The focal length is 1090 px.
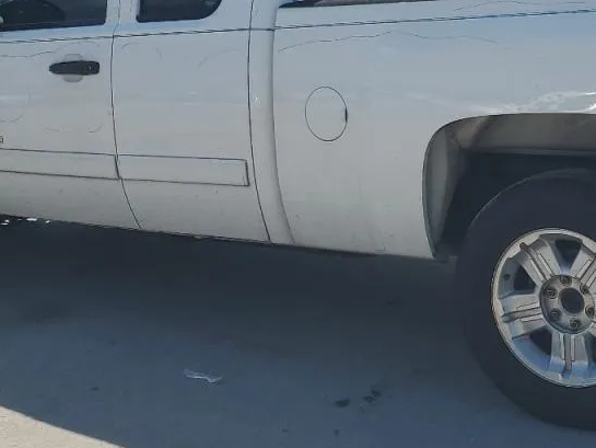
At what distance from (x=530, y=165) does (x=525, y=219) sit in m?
0.46

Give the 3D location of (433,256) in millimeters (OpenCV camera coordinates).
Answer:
(526, 128, 4207)

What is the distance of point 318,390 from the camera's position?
14.7ft

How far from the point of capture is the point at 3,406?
4.58 metres

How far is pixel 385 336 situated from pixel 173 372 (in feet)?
3.19

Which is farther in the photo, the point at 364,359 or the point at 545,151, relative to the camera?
the point at 364,359

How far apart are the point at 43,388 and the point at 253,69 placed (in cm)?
160

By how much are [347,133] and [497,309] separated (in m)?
0.88

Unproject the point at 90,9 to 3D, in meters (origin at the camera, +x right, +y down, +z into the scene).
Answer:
(-0.95, -0.99, 5.15)

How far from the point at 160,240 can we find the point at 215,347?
84.7 inches

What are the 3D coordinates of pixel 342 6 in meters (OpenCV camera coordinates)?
(0.17, -0.83, 4.14)

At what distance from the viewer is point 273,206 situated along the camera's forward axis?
449cm

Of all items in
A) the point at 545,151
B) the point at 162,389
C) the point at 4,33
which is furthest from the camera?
the point at 4,33

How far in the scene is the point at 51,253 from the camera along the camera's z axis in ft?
22.9

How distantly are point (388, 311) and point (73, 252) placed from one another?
2.40 m

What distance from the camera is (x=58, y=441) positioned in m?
4.21

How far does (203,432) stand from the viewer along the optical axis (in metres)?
4.18

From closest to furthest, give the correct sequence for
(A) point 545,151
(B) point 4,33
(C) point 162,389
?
(A) point 545,151
(C) point 162,389
(B) point 4,33

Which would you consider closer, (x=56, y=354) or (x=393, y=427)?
(x=393, y=427)

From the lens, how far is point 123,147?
495 cm

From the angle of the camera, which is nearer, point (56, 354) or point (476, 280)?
point (476, 280)

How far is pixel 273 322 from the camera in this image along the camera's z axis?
5380 millimetres

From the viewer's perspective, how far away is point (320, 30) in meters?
4.19
